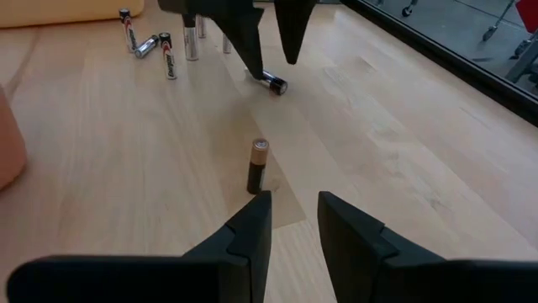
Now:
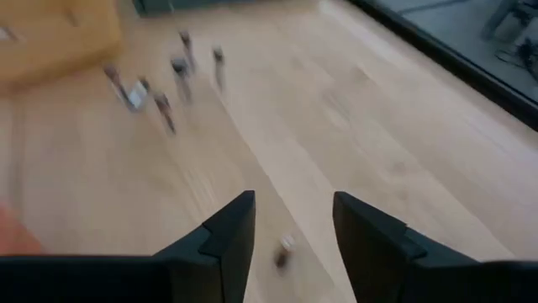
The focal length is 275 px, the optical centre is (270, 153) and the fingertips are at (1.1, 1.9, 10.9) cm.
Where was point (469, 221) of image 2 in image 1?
[459, 186]
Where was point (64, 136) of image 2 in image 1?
[68, 65]
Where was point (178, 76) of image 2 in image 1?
[188, 28]
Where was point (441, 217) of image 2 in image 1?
[430, 179]
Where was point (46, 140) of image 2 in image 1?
[50, 66]
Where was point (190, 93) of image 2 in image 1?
[196, 50]
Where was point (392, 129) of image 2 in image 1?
[389, 105]
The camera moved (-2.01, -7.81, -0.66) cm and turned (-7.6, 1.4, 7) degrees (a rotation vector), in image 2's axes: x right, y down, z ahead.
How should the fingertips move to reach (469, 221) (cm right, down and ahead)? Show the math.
Same point in image 1: (459, 186)
Lens distortion: small
Without the rotation = (459, 186) rotated by (7.6, -1.4, -7) degrees = (449, 127)
Parallax in y = 127 - 221 = -94 px
Pixels from centre = 127 - 153 = -26 px
Depth = (focal length * move down - pixels from centre * move ahead) / parallax = (275 * (-7.81) - (-26) * (-0.66)) / (-94) = (-2147.75 - 17.16) / (-94) = -2164.91 / (-94) = 23.0 cm
Right of the camera ~ 16.8 cm
Down from the camera ~ 5.8 cm
Offset = (right, down, depth) - fingertips = (16.8, 5.8, 23.0) - (1.1, 1.9, 10.9) = (15.7, 3.9, 12.1) cm
Between the fingers? no
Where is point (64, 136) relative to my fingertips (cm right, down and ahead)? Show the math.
Same point in image 1: (68, 65)
Lens distortion: small
Without the rotation = (68, 65) rotated by (7.6, -1.4, -7) degrees = (35, 49)
Parallax in y = 49 - 136 = -87 px
Pixels from centre = 49 - 153 = -104 px
Depth = (focal length * move down - pixels from centre * move ahead) / parallax = (275 * (-7.81) - (-104) * (-0.66)) / (-87) = (-2147.75 - 68.64) / (-87) = -2216.39 / (-87) = 25.5 cm
Right of the camera ~ -19.4 cm
Down from the camera ~ -1.6 cm
Offset = (right, down, depth) - fingertips = (-19.4, -1.6, 25.5) - (1.1, 1.9, 10.9) = (-20.5, -3.5, 14.6) cm
Between the fingers? no
